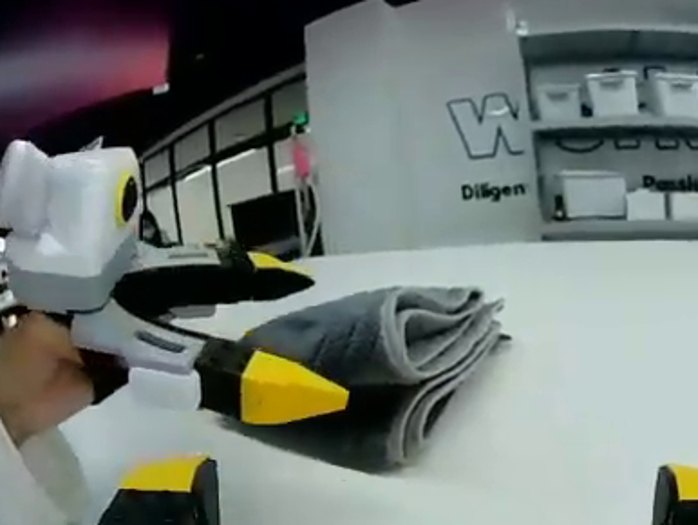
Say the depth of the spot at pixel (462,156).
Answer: Somewhere near 258.3 cm.
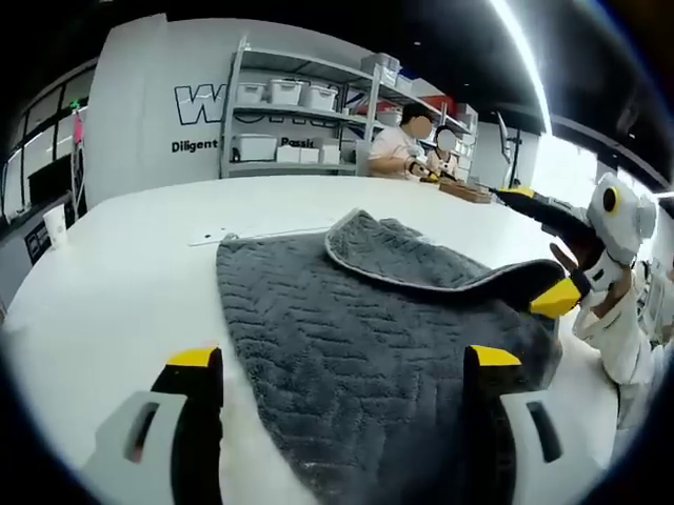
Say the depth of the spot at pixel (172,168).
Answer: Somewhere near 173.2 cm.
